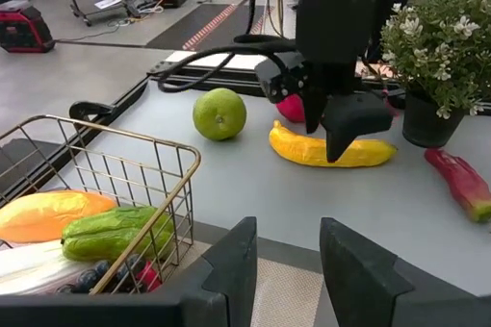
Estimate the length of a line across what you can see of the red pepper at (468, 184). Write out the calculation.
Actual span ≈ 3.8 cm
Opposite edges: (454, 197), (479, 175)
Span in pixels = √((479 − 454)² + (197 − 175)²) = 33 px
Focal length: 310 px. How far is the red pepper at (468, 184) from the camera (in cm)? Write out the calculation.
Depth = focal length × actual span / span in pixels = 310 × 3.8 / 33 = 35.7 cm
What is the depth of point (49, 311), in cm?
3.5
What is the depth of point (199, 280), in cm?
6.3
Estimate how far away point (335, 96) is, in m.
0.321
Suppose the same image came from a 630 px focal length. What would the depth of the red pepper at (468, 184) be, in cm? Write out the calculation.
Depth = focal length × actual span / span in pixels = 630 × 3.8 / 33 = 72.5 cm
